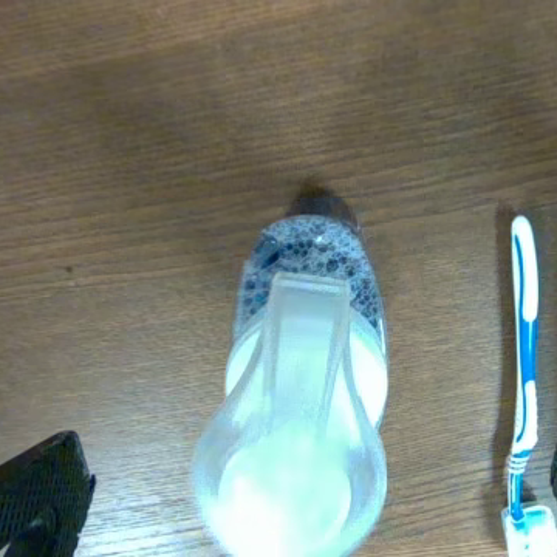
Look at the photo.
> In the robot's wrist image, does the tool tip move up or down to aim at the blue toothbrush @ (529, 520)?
down
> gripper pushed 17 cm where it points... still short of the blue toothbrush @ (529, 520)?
no
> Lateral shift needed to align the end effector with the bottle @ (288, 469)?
left: 0.5 cm
